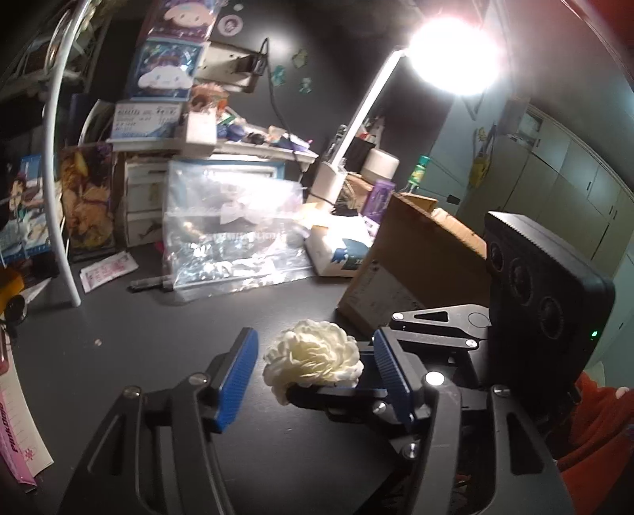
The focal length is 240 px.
Along the viewing axis, pixel (206, 266) lies beyond pixel (508, 285) by 18.3 cm.
Checking pixel (274, 398) against pixel (393, 258), the one with less depth is pixel (274, 398).
From pixel (298, 414) to pixel (206, 266) it is 20.0 cm.
